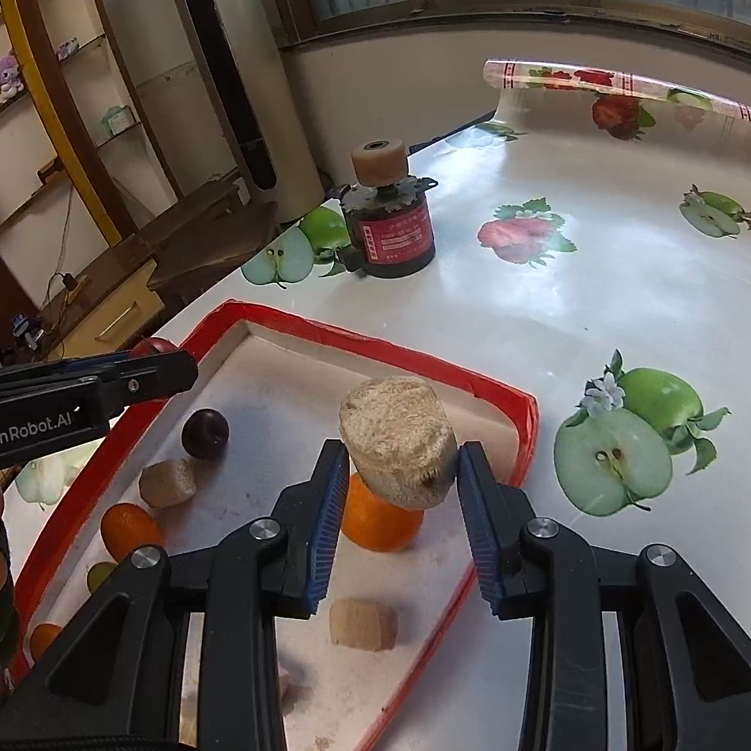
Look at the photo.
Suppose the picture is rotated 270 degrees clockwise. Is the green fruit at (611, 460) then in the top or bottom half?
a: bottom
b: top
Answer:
b
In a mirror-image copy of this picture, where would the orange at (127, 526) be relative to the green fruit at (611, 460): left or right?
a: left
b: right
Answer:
b
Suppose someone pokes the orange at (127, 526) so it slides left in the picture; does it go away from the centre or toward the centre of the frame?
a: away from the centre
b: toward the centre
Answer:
a
